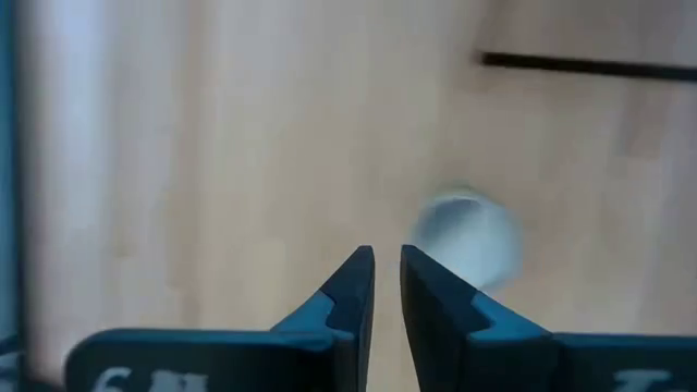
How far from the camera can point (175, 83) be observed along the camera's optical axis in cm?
36.7

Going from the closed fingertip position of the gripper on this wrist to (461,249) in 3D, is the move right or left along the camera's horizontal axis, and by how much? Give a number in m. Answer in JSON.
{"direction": "right", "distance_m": 0.089}

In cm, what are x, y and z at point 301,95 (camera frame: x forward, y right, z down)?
(33.7, -4.8, -10.0)

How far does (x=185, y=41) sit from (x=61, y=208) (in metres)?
0.262

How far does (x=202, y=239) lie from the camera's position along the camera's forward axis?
385 mm

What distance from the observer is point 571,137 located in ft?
0.943

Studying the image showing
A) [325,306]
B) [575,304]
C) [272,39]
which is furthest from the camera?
[272,39]

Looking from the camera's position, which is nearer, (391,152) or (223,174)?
(391,152)

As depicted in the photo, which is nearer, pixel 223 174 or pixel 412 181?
pixel 412 181

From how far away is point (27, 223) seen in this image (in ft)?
1.446

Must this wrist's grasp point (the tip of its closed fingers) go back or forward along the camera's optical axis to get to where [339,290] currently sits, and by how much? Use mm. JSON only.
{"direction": "back", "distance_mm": 36}

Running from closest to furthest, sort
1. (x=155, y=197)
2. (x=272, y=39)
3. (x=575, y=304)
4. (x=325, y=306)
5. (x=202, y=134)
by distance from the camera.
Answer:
(x=325, y=306) < (x=575, y=304) < (x=272, y=39) < (x=202, y=134) < (x=155, y=197)

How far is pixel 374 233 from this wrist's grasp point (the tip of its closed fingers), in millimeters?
229

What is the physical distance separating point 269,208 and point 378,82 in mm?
163

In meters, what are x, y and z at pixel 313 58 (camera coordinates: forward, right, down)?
(0.329, -0.036, -0.133)

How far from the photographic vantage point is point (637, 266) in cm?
28.9

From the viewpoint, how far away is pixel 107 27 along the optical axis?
1.238 ft

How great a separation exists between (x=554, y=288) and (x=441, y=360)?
0.950 feet

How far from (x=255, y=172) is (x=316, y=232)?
87 mm

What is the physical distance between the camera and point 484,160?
30.6 centimetres

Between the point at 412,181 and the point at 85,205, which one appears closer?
the point at 412,181

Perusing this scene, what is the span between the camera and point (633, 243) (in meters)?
0.287

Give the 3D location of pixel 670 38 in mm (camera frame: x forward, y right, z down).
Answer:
(263, 240, -122)

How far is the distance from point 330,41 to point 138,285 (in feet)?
1.154

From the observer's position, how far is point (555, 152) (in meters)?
0.292

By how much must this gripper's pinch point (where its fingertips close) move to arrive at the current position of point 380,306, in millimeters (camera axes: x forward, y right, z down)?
(237, 18, 86)

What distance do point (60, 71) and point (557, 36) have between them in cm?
51.3
